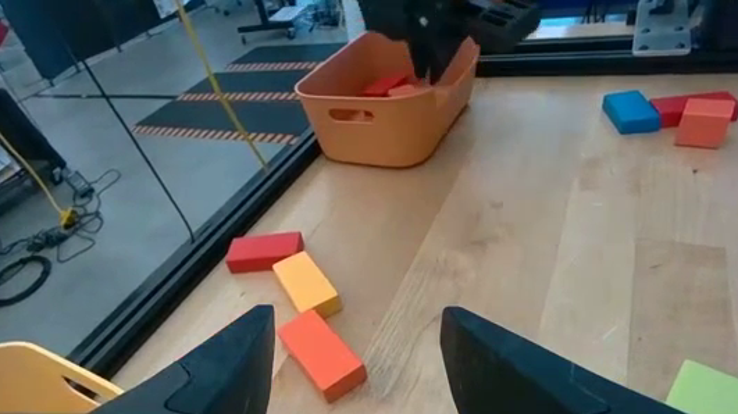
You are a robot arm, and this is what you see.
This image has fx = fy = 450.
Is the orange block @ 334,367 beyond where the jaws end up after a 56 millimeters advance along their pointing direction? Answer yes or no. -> yes
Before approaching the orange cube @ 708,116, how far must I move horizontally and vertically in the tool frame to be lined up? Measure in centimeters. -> right by 29.9, up by 3.8
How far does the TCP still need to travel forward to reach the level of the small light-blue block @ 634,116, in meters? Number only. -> 0.323
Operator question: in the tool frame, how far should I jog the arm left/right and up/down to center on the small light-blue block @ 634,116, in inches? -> right by 10.8, up by 1.4
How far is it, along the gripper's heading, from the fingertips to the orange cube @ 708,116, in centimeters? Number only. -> 27.4
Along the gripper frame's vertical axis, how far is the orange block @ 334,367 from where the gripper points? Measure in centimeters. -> down by 9.8
